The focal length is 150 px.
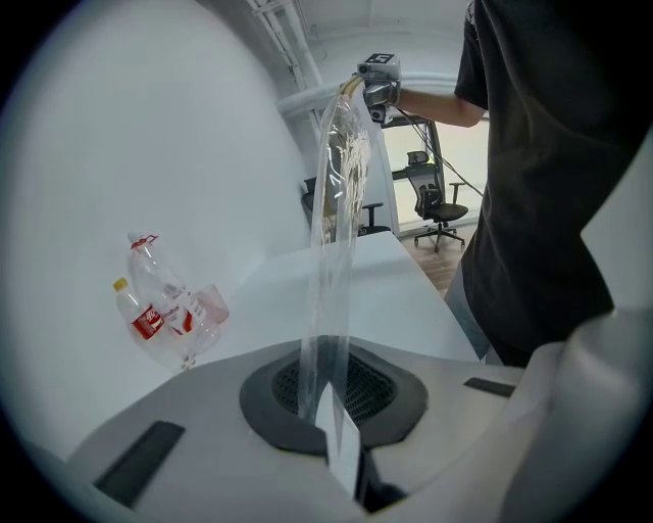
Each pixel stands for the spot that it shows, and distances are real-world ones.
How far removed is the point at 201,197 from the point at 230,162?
0.269 m

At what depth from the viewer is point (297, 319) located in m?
0.324

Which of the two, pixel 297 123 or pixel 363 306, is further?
pixel 297 123

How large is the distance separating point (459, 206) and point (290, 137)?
7.110ft

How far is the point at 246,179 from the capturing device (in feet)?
2.165

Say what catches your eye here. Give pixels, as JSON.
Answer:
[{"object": "clear plastic bag", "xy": [334, 297]}]

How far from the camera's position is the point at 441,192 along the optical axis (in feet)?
5.260

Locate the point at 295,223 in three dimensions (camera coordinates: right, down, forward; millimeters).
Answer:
(-254, -315, 1216)

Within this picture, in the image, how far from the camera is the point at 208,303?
35.0 cm

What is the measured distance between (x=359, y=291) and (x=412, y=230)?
2.237 metres

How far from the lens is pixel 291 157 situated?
4.616 feet

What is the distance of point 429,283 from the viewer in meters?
0.298

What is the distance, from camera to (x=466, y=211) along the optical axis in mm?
1347

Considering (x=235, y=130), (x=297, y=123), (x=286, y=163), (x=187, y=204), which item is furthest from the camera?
(x=297, y=123)

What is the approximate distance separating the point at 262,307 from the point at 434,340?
0.392 meters

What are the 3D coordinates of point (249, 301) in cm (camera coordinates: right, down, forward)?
(-23.5, 12.2, 43.2)

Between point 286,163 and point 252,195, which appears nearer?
point 252,195

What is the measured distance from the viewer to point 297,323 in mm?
313
